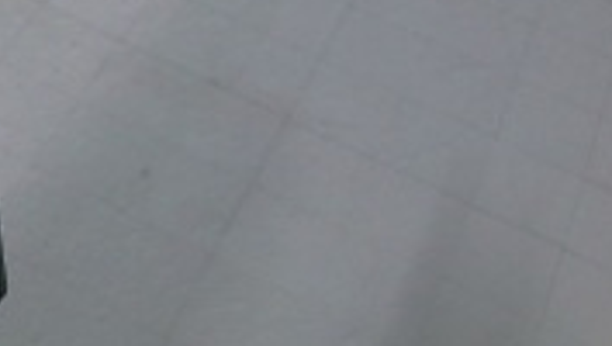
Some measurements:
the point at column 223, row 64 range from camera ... 7.5 in.
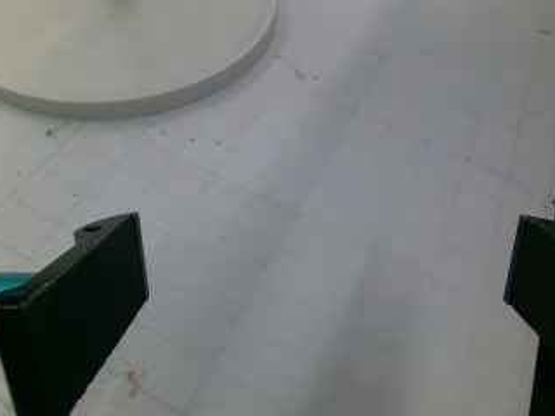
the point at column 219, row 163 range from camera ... 7.8 in.
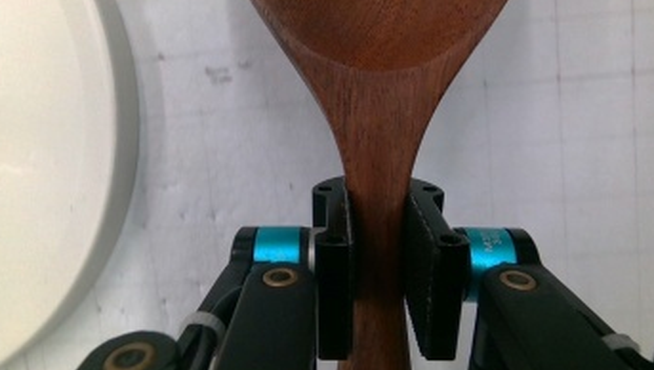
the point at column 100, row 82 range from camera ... 5.3 in.
